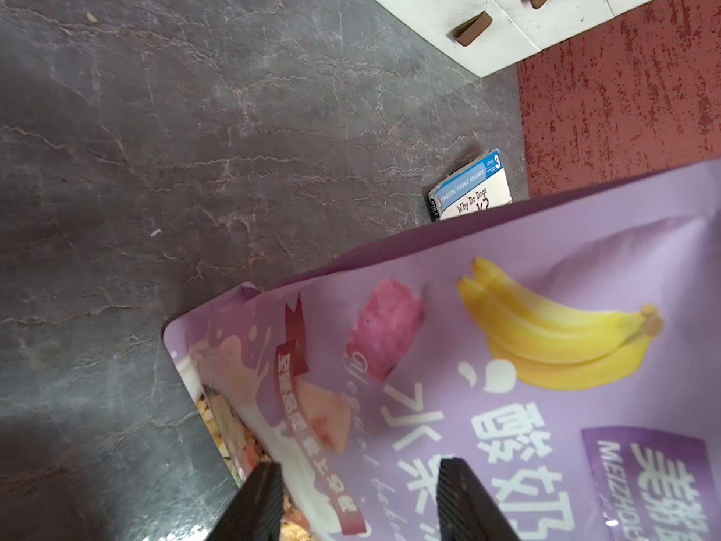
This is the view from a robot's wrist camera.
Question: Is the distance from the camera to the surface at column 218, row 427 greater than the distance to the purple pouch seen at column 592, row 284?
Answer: yes

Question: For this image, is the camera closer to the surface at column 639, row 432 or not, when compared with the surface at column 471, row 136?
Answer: yes

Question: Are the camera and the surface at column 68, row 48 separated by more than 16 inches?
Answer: no

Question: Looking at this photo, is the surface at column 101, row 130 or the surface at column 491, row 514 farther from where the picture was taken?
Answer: the surface at column 101, row 130

